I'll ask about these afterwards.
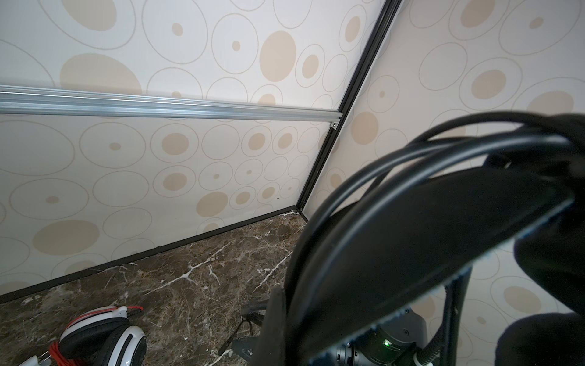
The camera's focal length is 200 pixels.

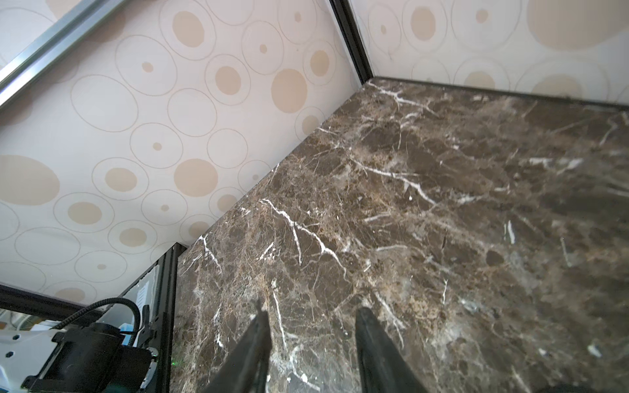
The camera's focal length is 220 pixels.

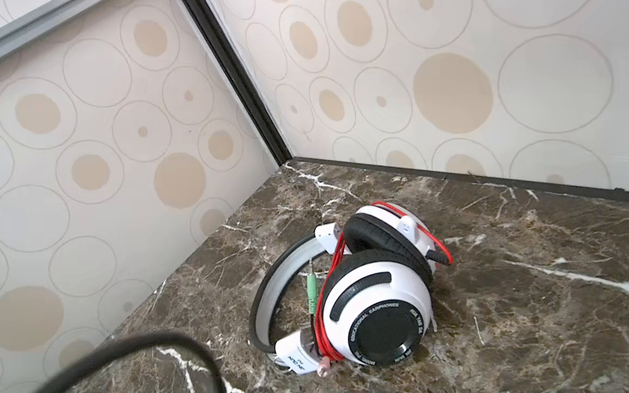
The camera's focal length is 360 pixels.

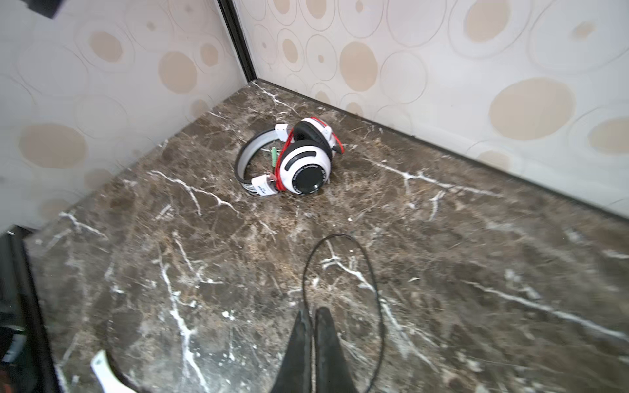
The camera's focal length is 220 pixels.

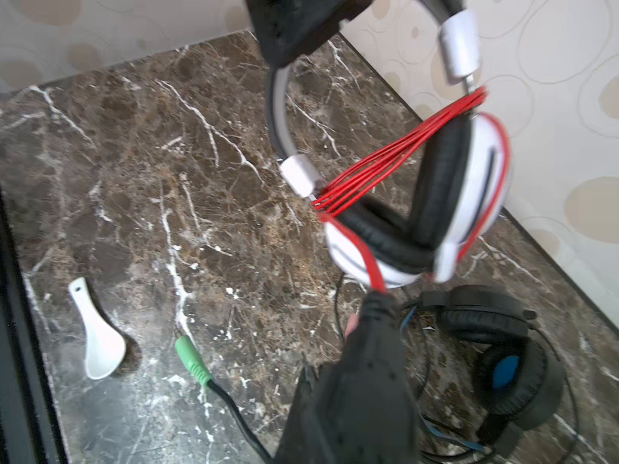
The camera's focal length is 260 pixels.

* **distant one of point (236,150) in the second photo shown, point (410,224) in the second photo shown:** point (236,150) in the second photo shown
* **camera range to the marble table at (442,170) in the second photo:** 32.9 centimeters
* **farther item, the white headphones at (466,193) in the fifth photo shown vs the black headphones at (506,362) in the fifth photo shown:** the black headphones
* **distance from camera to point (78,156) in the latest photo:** 43.7 centimeters
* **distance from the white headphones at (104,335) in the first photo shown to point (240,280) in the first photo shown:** 31.1 centimeters
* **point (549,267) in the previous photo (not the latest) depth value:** 31.9 centimeters
